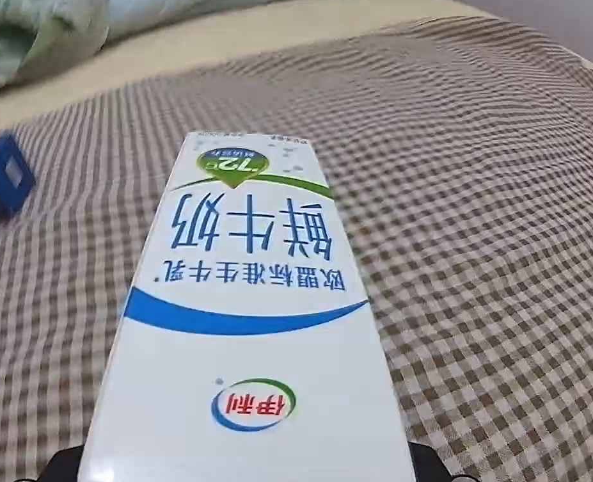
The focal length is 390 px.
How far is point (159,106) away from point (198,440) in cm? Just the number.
43.4
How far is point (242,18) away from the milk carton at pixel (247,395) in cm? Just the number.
97.5
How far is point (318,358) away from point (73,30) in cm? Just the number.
93.3
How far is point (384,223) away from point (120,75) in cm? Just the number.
57.8
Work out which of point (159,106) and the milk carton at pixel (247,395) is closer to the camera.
milk carton at pixel (247,395)
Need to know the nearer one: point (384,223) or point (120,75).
point (384,223)
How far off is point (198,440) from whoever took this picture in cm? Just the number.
6.7
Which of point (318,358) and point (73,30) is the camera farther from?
point (73,30)
